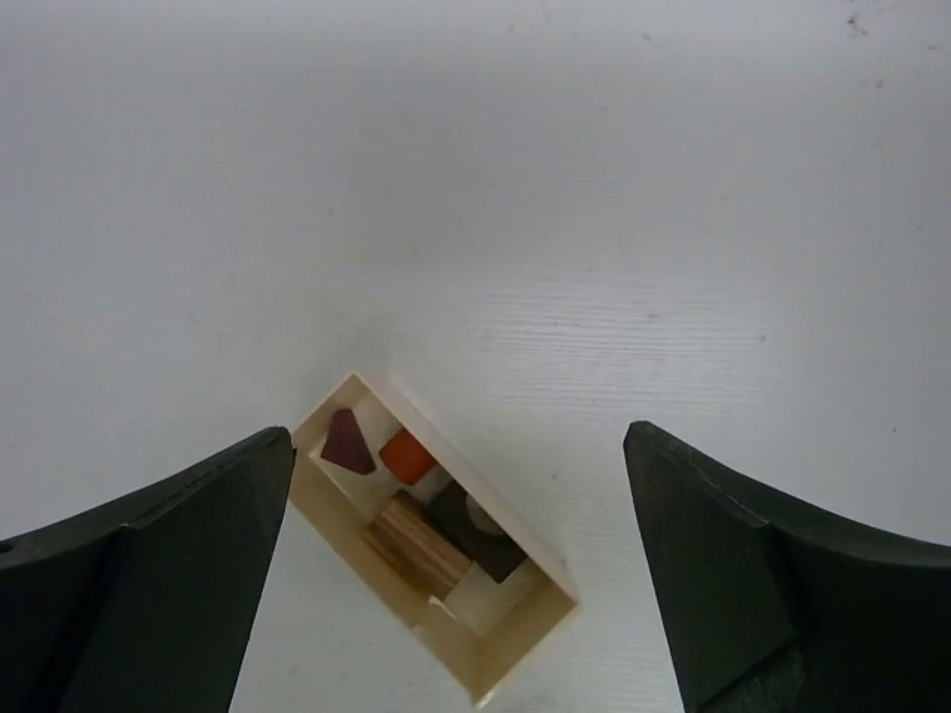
If both were equally far from the lens, would the box at 483,630 block more of the view behind it than the dark brown wooden block at 345,449? -> yes
Would a sleeve tailored to the box at 483,630 be too loose on the dark brown wooden block at 345,449? -> yes
